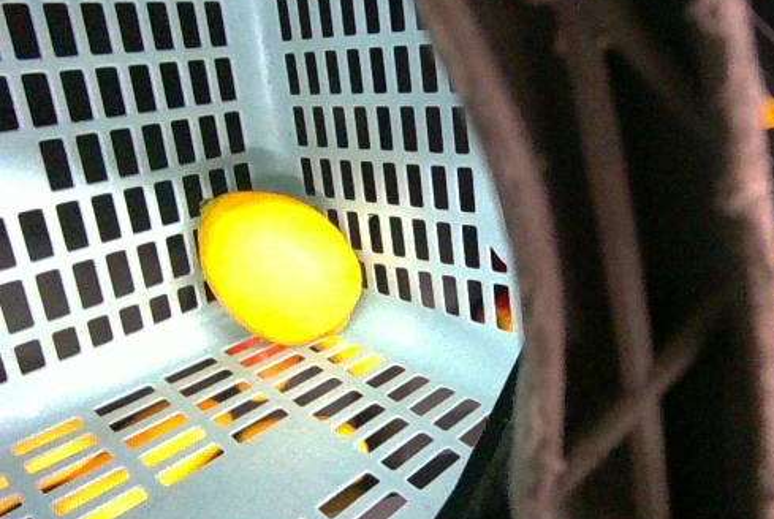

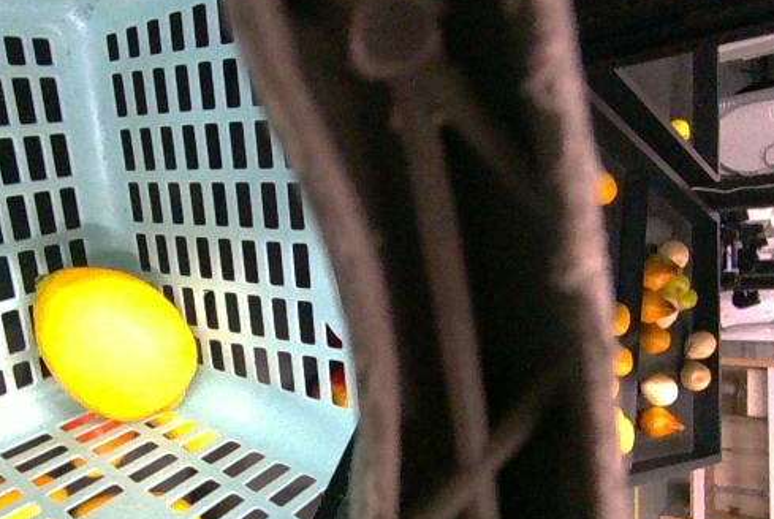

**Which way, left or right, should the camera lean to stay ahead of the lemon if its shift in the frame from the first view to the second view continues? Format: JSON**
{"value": "left"}

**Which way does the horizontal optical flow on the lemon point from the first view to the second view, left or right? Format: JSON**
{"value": "left"}

